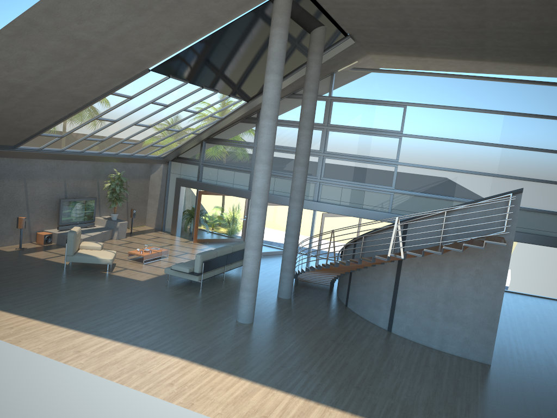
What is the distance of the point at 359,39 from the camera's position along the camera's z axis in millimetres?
13438

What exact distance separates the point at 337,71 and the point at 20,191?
10.5m

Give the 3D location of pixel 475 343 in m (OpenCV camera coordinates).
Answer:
(4.04, 2.77, 9.91)

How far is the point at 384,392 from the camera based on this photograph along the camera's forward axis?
26.5 ft

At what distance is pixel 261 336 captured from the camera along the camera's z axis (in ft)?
32.3

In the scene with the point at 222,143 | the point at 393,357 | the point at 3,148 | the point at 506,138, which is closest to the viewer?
the point at 393,357

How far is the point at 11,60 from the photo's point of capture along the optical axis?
345 inches

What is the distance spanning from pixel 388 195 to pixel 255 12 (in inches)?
303

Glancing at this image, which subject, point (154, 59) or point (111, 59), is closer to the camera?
point (111, 59)

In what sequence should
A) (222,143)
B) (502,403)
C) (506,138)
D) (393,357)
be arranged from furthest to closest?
(222,143) → (506,138) → (393,357) → (502,403)

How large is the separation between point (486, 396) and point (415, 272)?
2.95 m

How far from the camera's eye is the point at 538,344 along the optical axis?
11.5m

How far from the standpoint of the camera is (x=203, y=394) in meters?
7.30

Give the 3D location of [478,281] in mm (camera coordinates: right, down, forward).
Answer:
(4070, 1479, 9822)

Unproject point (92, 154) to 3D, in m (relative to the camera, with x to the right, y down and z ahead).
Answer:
(-5.87, -1.73, 15.25)

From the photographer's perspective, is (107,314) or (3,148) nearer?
(107,314)

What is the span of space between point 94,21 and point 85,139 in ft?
19.4

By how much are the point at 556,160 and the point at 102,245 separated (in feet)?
44.1

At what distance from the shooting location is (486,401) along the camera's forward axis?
819cm

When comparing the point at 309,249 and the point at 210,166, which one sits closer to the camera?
the point at 309,249

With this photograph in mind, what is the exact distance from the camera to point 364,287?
466 inches

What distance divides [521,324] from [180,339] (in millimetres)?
9191

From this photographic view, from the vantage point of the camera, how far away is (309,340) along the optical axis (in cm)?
995
